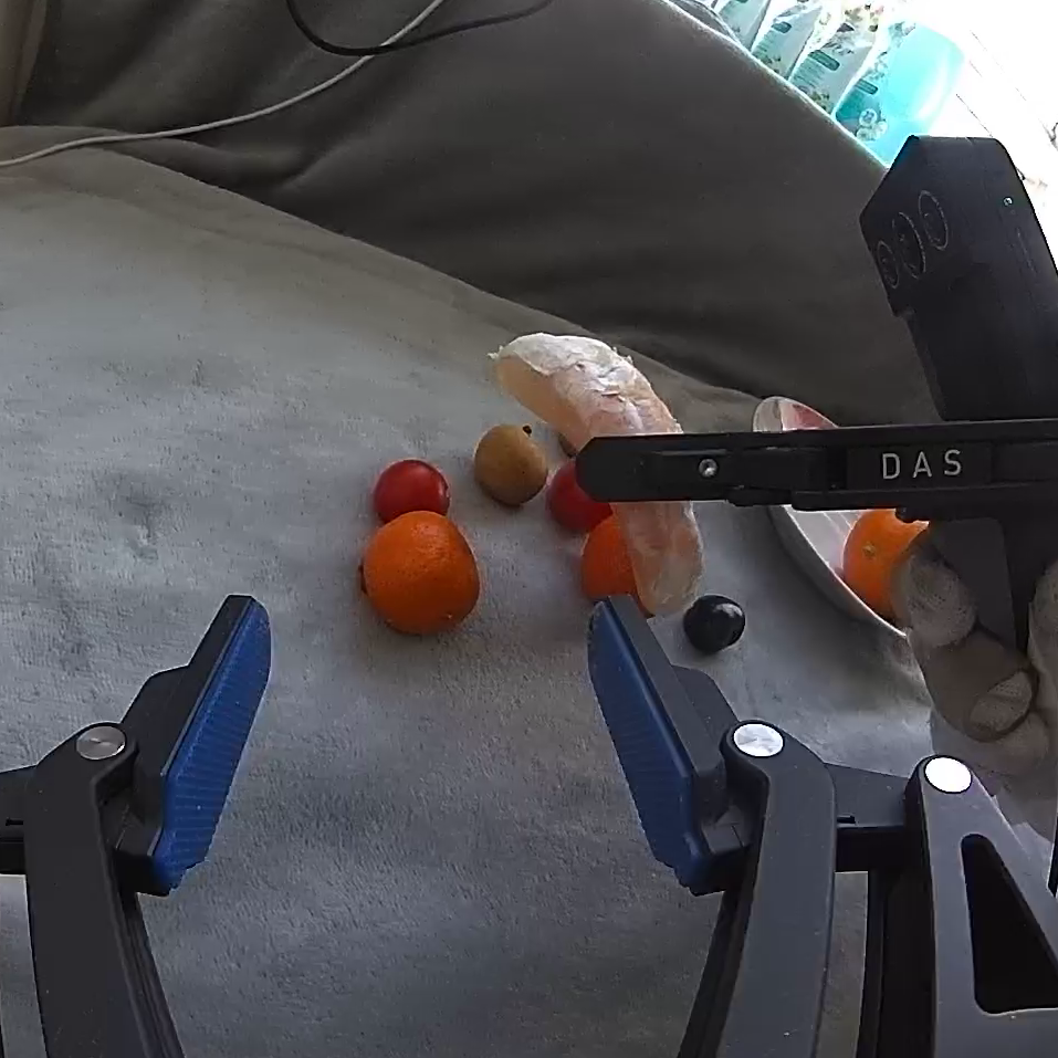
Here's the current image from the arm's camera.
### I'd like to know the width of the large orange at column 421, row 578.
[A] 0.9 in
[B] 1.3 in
[B] 1.3 in

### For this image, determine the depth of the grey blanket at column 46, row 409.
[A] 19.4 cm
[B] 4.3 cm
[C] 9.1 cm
[A] 19.4 cm

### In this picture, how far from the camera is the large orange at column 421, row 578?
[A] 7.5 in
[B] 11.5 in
[A] 7.5 in

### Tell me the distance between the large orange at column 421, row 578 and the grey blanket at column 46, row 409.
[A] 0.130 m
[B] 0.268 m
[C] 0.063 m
[A] 0.130 m

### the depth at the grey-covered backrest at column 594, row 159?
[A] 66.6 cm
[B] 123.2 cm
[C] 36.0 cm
[C] 36.0 cm

